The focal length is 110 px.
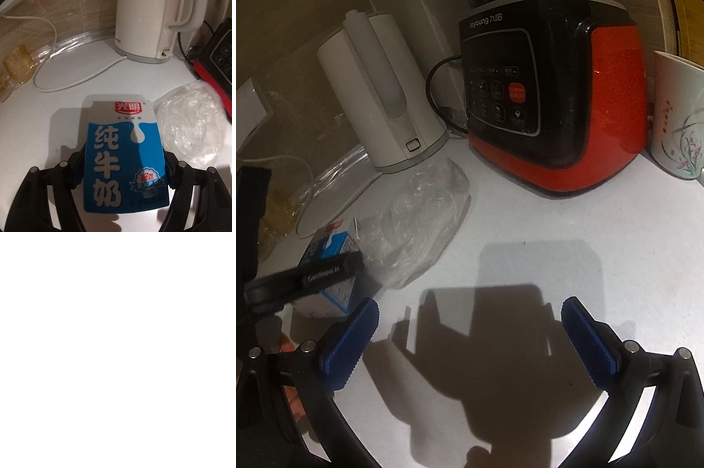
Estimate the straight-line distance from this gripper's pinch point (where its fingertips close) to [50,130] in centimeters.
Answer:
10.7

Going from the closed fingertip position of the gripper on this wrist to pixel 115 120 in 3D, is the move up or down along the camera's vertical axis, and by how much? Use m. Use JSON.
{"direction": "up", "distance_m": 0.031}

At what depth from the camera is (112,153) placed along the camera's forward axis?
0.269 feet

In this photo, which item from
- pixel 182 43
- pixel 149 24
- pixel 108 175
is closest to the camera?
pixel 108 175

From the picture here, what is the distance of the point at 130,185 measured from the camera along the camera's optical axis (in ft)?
0.216

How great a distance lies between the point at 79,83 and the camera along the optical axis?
18.4 cm

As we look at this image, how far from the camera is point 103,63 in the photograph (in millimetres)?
210

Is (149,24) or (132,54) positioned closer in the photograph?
(149,24)

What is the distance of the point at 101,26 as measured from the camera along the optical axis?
0.816ft

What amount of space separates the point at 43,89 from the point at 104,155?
0.613 feet

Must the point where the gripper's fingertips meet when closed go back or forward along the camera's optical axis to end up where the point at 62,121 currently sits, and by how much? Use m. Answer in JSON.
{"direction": "forward", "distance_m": 0.020}

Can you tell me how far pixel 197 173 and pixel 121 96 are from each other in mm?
143

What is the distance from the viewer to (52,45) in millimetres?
222

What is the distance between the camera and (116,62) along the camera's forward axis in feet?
0.689

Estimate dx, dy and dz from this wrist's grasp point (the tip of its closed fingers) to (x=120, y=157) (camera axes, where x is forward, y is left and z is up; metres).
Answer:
(-0.050, 0.004, 0.003)

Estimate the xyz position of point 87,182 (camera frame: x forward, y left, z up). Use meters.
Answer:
(0.067, 0.021, -0.048)

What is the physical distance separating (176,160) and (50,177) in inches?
4.03

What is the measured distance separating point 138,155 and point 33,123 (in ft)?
0.570

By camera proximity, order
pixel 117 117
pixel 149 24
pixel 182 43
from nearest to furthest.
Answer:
pixel 117 117
pixel 149 24
pixel 182 43

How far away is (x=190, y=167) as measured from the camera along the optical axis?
63mm

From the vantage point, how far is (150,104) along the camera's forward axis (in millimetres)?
113

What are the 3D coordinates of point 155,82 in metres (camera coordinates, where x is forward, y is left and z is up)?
(0.182, -0.070, 0.061)

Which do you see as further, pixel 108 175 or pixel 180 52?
pixel 180 52

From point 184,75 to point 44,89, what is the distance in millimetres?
290

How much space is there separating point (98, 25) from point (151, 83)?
0.813 feet

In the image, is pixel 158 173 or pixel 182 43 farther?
pixel 182 43

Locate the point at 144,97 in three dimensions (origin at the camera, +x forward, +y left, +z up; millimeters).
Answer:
(166, -44, 29)
